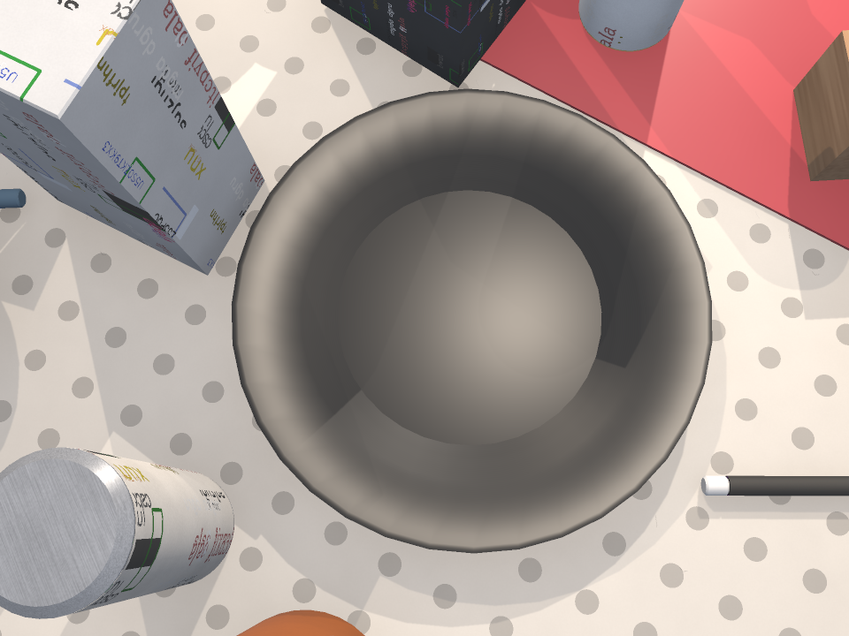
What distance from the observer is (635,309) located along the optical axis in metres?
0.389

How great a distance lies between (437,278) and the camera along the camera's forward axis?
0.401m

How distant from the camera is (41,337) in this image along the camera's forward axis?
401 millimetres

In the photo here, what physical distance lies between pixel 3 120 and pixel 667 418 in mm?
305

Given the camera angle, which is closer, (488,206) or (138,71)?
(138,71)

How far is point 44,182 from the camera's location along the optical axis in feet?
1.256

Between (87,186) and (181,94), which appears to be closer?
(181,94)

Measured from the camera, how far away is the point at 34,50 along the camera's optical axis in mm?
254

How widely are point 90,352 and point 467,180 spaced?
21.3 cm

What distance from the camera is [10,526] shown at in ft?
0.810

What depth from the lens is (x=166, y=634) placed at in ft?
1.195

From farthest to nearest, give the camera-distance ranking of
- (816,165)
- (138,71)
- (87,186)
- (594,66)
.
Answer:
1. (594,66)
2. (816,165)
3. (87,186)
4. (138,71)

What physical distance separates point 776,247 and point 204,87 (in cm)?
29.1

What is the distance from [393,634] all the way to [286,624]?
0.068 meters

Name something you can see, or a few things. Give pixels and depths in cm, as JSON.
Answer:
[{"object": "can", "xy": [103, 530], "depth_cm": 24.6}]

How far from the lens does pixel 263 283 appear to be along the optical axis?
38.8 centimetres

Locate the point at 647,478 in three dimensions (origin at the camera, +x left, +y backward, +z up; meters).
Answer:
(-0.102, -0.357, -0.073)

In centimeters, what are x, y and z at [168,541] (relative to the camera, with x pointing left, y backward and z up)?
(9.2, -28.2, -8.1)
